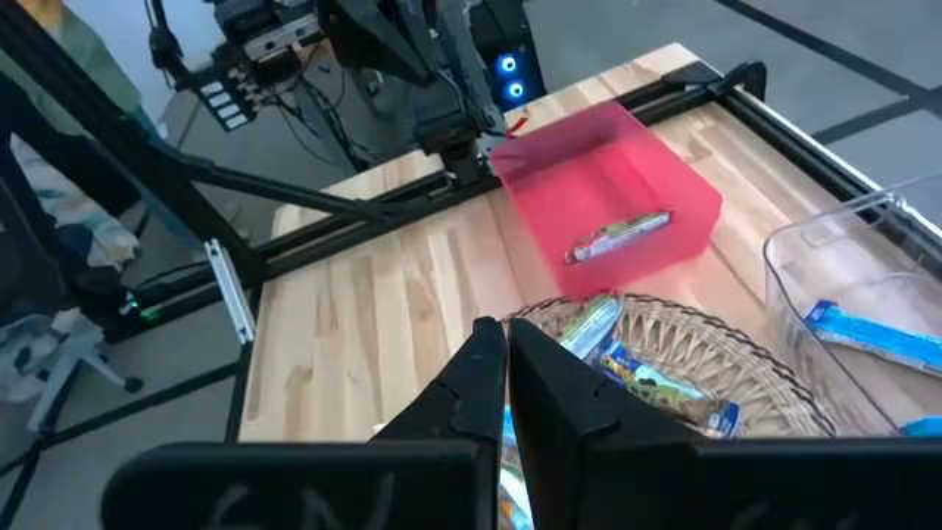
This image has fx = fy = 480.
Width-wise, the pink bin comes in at 20.2 cm.
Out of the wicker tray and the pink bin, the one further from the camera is the pink bin.
